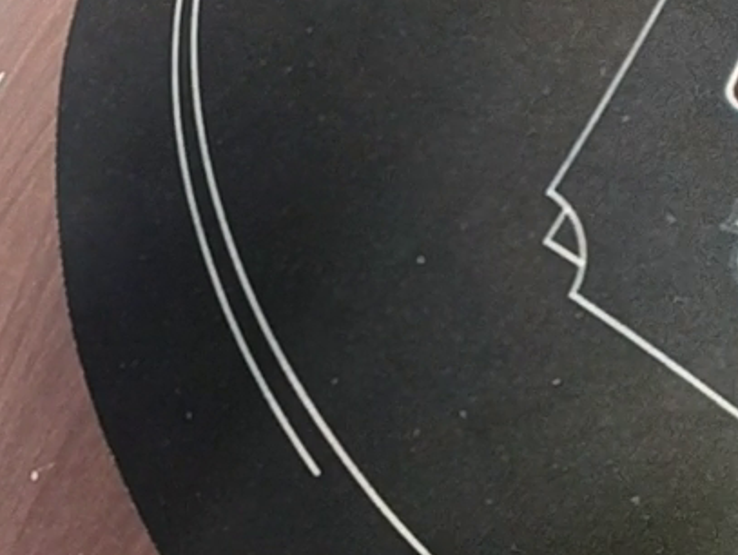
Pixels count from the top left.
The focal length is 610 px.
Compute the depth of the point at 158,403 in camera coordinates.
about 13.4 cm
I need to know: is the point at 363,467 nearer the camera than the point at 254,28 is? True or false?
true
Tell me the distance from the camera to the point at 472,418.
about 11.0 cm
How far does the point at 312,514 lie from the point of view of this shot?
about 11.6 cm
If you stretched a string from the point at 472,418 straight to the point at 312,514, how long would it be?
about 3.8 cm
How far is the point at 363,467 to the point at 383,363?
about 2.1 cm
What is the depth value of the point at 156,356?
about 13.6 cm
